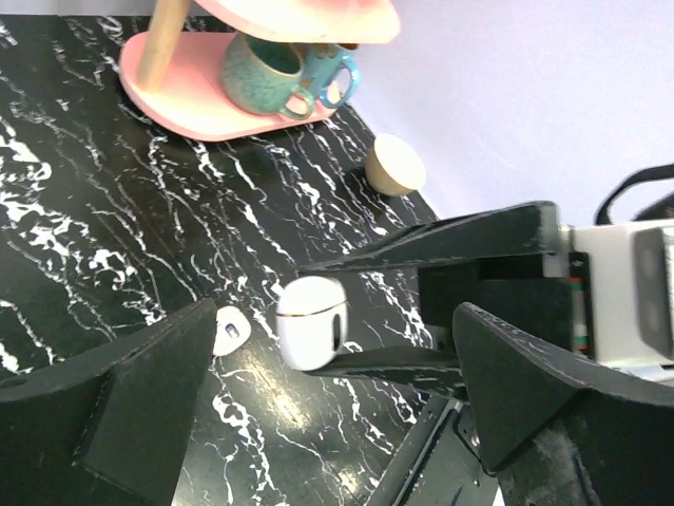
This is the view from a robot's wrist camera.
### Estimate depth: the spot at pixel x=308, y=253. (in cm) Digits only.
58.2

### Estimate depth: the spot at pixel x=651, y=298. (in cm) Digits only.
15.2

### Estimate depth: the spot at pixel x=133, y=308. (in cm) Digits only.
41.0

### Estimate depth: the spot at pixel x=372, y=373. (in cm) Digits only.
20.2

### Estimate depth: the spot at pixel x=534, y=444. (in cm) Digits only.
8.8

